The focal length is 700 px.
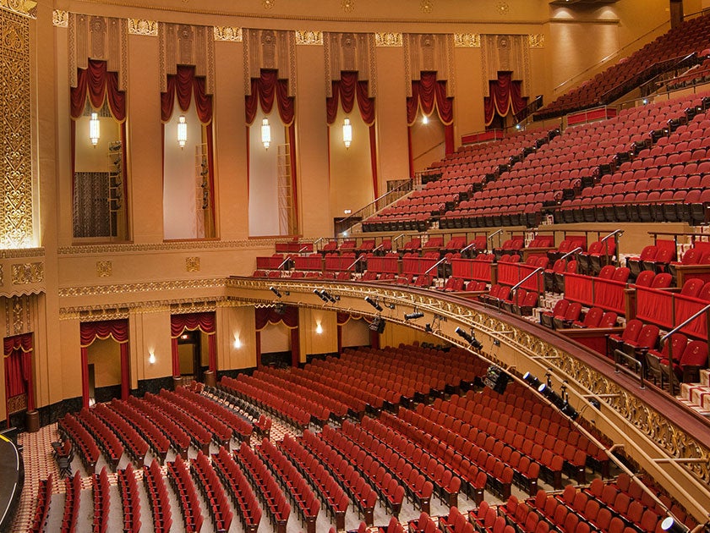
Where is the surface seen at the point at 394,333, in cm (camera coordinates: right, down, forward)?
(80, 146, 1546)

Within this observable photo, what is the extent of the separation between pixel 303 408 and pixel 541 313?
5.06 metres

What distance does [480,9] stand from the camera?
52.5ft

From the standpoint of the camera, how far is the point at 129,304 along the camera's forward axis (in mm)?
12442

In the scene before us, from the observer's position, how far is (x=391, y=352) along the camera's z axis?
13239mm

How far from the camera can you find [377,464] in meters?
8.01

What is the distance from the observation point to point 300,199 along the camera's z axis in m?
14.5

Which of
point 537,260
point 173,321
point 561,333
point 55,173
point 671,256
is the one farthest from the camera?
point 173,321

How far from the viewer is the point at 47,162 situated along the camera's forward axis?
10.8 metres

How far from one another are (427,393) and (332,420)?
145 cm

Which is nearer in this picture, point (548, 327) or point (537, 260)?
point (548, 327)

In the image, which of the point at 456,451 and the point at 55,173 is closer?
the point at 456,451

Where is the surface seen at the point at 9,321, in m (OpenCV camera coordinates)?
(-5.22, 0.83, 9.89)

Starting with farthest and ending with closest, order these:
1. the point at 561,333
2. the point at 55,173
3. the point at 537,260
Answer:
the point at 55,173, the point at 537,260, the point at 561,333

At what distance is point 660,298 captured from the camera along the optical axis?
5839 millimetres

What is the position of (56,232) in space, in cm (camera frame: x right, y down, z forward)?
(-496, -57, 1097)

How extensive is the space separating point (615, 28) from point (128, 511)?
1567cm

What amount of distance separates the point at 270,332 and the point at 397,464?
6863 millimetres

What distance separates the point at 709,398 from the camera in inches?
178

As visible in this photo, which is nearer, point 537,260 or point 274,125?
point 537,260

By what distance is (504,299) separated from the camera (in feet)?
25.6

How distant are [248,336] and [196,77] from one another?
5291 millimetres

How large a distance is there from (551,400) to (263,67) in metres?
10.3
